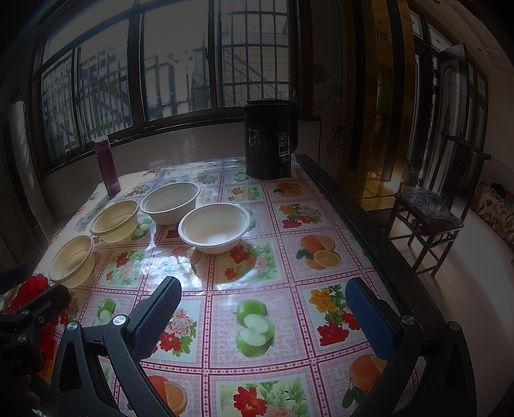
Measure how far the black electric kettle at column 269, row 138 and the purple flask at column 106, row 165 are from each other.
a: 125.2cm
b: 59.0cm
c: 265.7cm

b

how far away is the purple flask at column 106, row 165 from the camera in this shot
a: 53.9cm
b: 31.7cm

a

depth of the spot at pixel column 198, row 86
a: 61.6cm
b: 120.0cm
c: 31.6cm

b

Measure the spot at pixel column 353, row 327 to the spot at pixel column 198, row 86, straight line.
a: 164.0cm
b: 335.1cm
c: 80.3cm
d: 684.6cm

a

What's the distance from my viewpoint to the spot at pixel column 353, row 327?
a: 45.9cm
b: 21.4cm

b

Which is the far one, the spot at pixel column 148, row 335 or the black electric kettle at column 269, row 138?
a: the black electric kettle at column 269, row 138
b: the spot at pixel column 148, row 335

a

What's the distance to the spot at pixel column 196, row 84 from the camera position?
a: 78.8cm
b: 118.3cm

b

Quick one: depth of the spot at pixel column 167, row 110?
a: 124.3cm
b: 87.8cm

a

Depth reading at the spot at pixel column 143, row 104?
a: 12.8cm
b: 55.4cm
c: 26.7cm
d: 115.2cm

d

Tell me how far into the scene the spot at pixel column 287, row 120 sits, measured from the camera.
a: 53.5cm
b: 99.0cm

a

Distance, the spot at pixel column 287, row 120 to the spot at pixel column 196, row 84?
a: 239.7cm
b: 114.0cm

b

